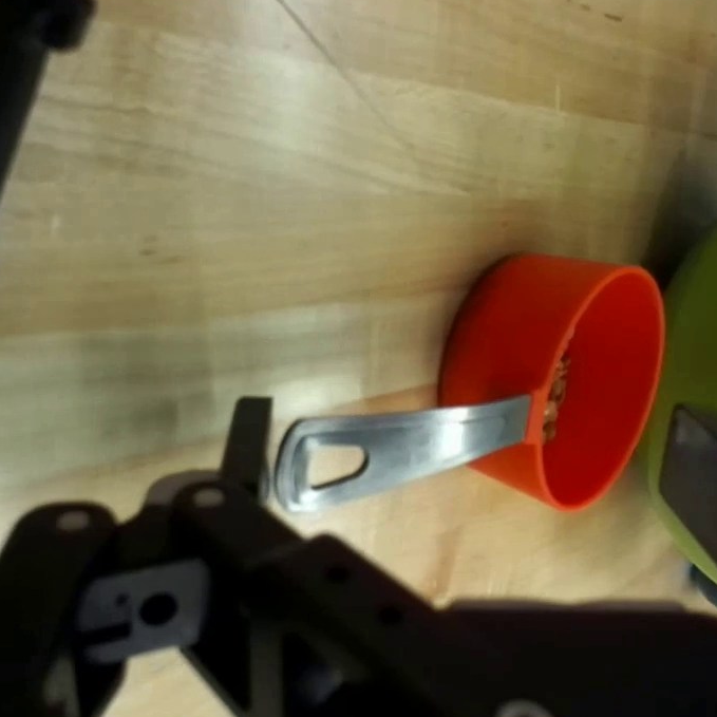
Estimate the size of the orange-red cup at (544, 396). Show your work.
Physical size ~ 6.6 cm
Endpoints: (526, 493), (571, 259)
Size in the image = sqrt((571 - 526)**2 + (493 - 259)**2) = 238 px
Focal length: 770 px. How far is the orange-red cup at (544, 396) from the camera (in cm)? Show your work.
Distance from the camera = focal length * physical size / size in the image = 770 * 6.6 / 238 = 21.4 cm
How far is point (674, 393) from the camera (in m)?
0.275
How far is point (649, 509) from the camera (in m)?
0.374
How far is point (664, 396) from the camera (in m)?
0.279
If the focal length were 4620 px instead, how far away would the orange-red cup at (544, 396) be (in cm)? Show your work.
Distance from the camera = focal length * physical size / size in the image = 4620 * 6.6 / 238 = 128.1 cm
